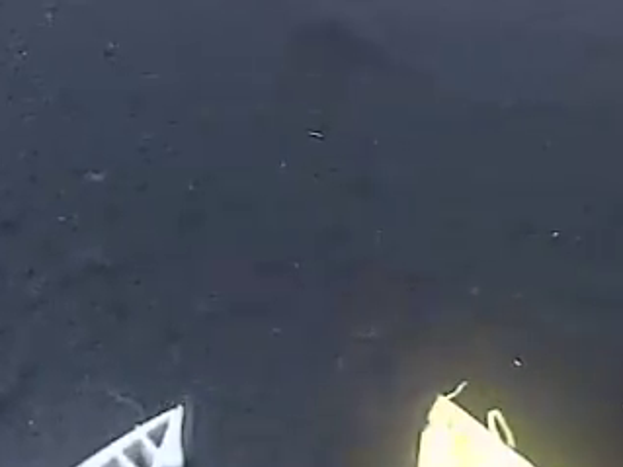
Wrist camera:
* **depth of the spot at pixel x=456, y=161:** 11.0 inches
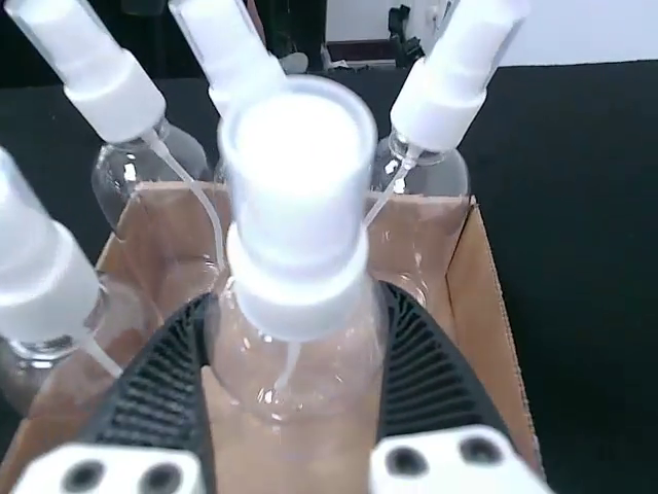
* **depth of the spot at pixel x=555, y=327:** 8.6 inches
